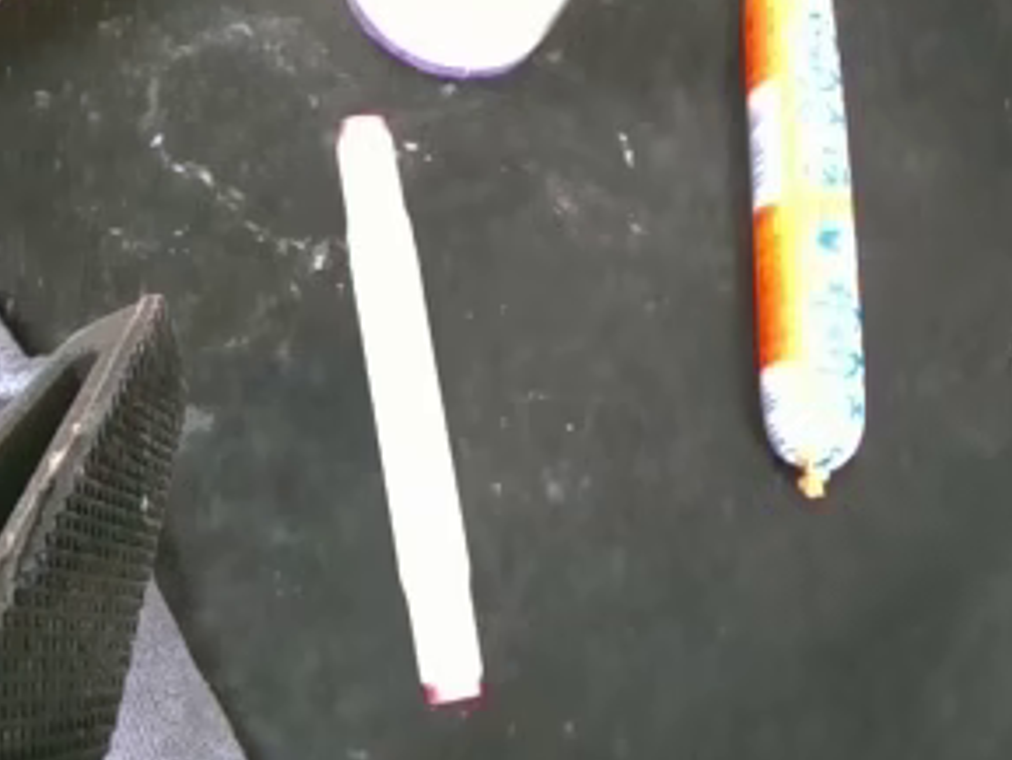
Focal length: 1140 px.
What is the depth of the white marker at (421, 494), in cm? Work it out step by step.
Physical size ≈ 15.6 cm
Endpoints: (357, 116), (457, 700)
Apparent size = √((457 − 357)² + (700 − 116)²) = 592 px
Distance from the camera = focal length × physical size ÷ apparent size = 1140 × 15.6 ÷ 592 = 30.0 cm
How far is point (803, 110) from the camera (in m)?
0.333
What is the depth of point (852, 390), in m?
0.307
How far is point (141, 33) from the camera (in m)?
0.304
